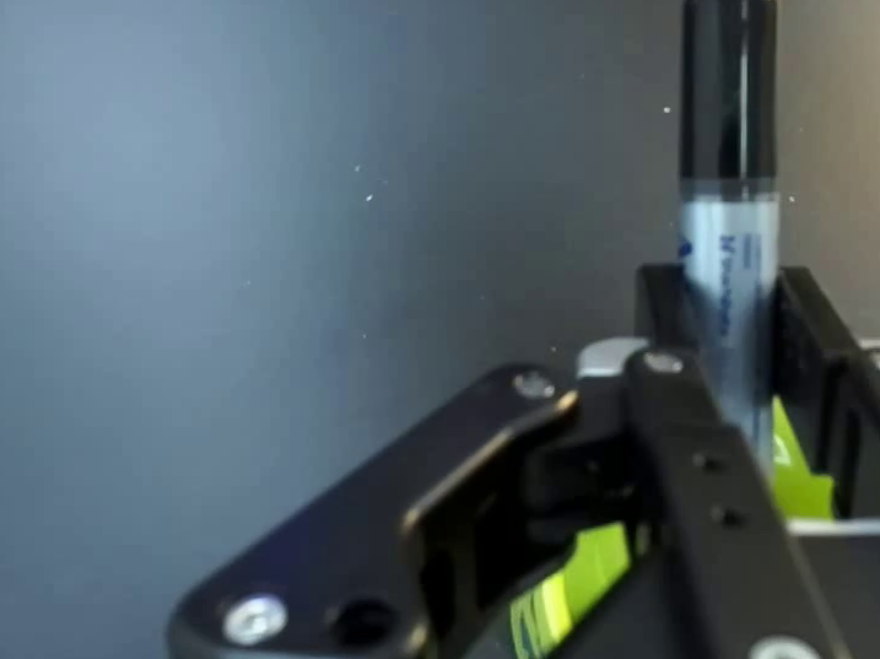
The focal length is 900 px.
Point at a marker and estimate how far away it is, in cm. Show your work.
Position in the image: (730, 4)
Edges: (680, 222), (778, 222)
Apparent size = 778 − 680 = 98 px
Physical size ≈ 1.7 cm
Depth = focal length × physical size / apparent size = 900 × 1.7 / 98 = 15.6 cm
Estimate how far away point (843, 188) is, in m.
0.351
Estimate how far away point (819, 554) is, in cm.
9.2
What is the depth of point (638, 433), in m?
0.108
